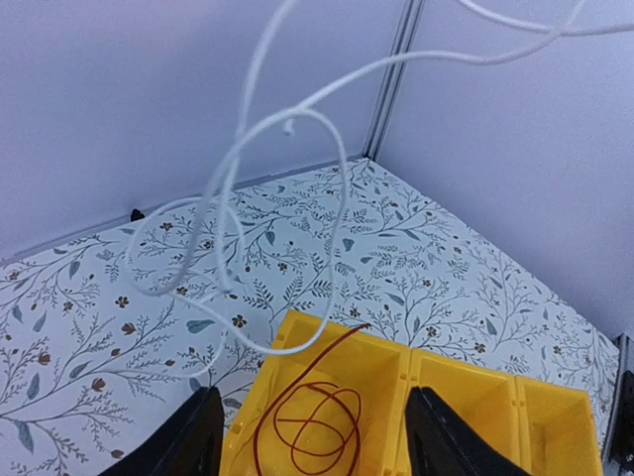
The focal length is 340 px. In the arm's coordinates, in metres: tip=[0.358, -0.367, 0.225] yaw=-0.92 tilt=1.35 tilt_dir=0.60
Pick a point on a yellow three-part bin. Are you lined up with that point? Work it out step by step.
Yellow three-part bin: pixel (538, 423)
Spot straight below the gripper: below the image
Offset right in the image ≈ 0.327 m
Offset up in the image ≈ 0.055 m
Image right, in the arm's axes = (cos(yaw), sin(yaw)) = (cos(-0.92), sin(-0.92)) = (0.606, -0.796)
Image up, in the arm's axes = (-sin(yaw), cos(yaw)) = (0.796, 0.606)
Move = offset right · image right + offset up · image up = 0.327 · (0.606, -0.796) + 0.055 · (0.796, 0.606) = (0.242, -0.227) m
New position = tip + move = (0.358, -0.367) + (0.242, -0.227) = (0.600, -0.594) m
Length of the move = √(0.242² + (-0.227)²) = 0.332 m
Lined up (within 0.02 m)? 0.332 ≥ 0.02, so no
